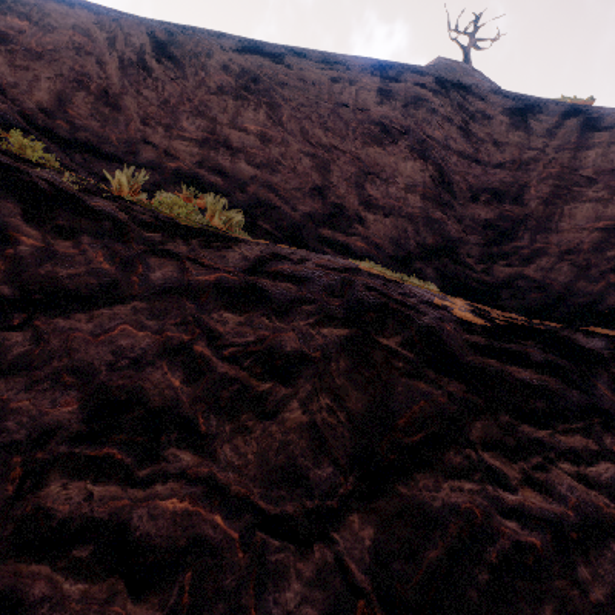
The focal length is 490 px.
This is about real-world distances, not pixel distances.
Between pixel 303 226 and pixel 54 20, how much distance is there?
4.98 meters

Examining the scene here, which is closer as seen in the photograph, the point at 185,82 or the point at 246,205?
the point at 246,205

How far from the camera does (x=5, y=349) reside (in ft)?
10.3

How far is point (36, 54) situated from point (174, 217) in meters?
4.06

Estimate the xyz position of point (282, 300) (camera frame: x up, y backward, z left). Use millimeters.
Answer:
(77, -4251, 215)

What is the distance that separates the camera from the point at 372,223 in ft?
26.1

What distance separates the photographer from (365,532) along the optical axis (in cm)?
287

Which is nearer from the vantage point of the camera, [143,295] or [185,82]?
[143,295]

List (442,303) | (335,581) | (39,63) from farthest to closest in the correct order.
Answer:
(39,63) > (442,303) > (335,581)

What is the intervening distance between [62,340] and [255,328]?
1362 millimetres

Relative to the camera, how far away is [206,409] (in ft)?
10.6

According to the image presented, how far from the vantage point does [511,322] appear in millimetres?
5569

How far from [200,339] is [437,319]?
227 cm

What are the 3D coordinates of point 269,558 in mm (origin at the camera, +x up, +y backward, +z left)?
(-1268, -2633, 189)

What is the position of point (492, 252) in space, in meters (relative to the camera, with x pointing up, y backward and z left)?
(0.99, -8.54, -3.26)

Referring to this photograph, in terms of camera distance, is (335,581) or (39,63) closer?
(335,581)

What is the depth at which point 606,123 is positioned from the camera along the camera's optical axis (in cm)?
1008

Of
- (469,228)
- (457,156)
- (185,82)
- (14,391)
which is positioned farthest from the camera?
(457,156)

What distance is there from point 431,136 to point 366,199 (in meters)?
2.58

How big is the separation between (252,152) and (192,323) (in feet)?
16.7

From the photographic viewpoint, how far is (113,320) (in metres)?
3.57

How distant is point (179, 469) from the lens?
2.90 m

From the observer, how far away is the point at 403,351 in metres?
4.13
